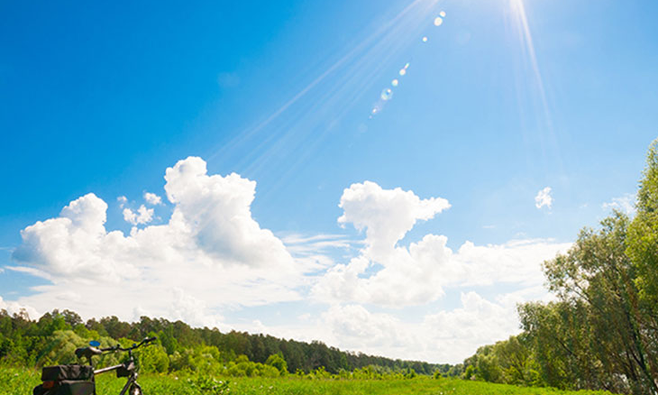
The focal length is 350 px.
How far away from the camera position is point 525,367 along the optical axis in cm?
7223

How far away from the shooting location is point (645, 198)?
97.1 ft

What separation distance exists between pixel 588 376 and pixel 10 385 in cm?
5816

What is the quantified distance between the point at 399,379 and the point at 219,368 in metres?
43.1

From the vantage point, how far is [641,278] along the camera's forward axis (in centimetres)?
2623

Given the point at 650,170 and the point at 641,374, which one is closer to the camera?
the point at 650,170

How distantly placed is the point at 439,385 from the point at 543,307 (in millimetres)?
18810

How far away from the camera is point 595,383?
4574 cm

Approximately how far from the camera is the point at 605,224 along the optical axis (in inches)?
1512

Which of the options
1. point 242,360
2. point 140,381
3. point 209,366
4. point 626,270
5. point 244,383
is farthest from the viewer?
point 242,360

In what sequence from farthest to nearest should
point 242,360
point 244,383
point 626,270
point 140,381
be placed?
point 242,360 → point 626,270 → point 244,383 → point 140,381

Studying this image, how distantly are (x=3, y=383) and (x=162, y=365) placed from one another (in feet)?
130

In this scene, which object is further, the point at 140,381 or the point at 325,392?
the point at 325,392

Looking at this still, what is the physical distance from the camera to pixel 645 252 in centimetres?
2533

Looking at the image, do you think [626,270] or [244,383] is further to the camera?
[626,270]

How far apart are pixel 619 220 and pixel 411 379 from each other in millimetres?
56753

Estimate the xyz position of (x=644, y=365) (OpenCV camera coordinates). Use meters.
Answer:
(33.67, 17.92, 37.73)

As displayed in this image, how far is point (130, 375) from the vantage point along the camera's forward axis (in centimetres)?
942

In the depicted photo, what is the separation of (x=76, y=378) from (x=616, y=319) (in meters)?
47.6

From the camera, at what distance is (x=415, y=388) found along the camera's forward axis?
148 feet

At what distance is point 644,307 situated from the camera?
101ft

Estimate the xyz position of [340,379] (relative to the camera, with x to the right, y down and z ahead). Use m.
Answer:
(1.81, 30.47, 59.18)

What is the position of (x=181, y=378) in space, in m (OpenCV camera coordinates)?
(-8.23, 10.04, 19.57)
